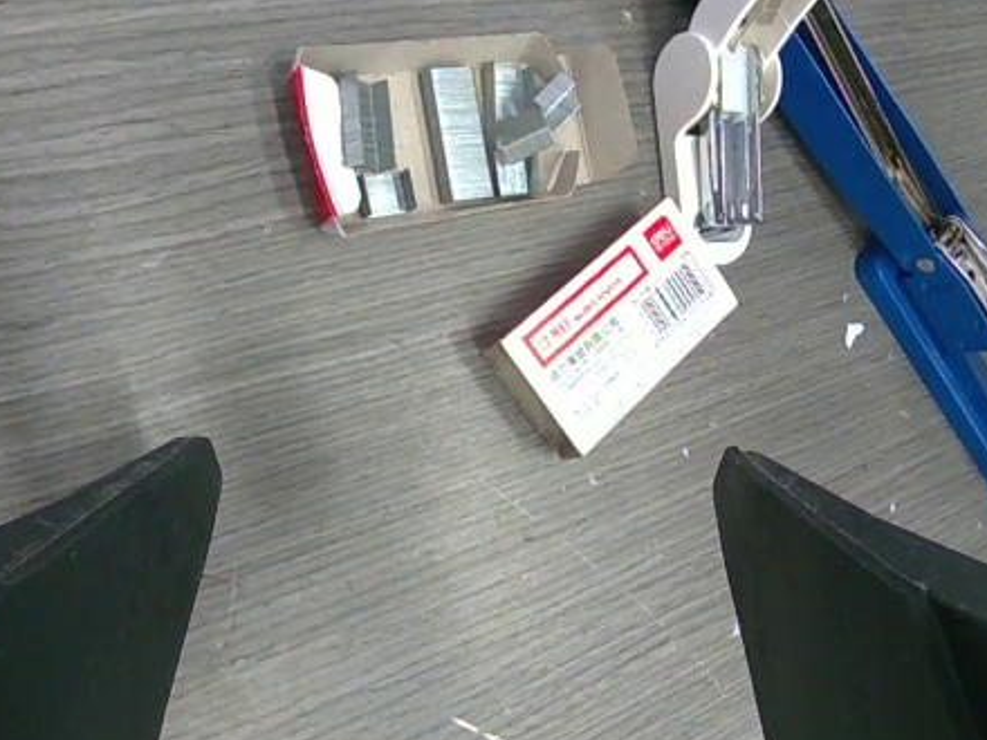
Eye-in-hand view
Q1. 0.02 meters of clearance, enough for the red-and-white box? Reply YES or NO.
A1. NO

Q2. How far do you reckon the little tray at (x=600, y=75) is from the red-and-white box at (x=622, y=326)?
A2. 0.069 meters

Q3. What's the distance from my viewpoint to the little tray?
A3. 0.240 meters

